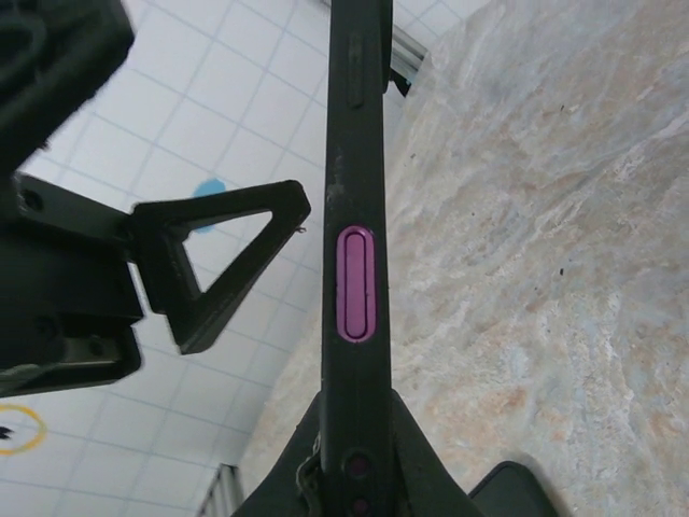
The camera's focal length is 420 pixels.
Q: camera to the phone at pixel (353,161) longer than camera to the surface at (419,171)?
A) No B) Yes
A: A
Q: The phone at pixel (353,161) from the surface at (577,73), distance?
A) 0.338 meters B) 0.717 meters
A: A
Q: Judge whether the surface at (284,117) lies more than 0.3 meters away from the camera.
A) No B) Yes
A: B
Q: Report the depth value at the surface at (498,36).
A) 0.933 meters B) 0.467 meters
A: B
Q: Which of the surface at (454,135) or the surface at (427,88) is the shorter distance from the camera?
A) the surface at (454,135) B) the surface at (427,88)
A: A
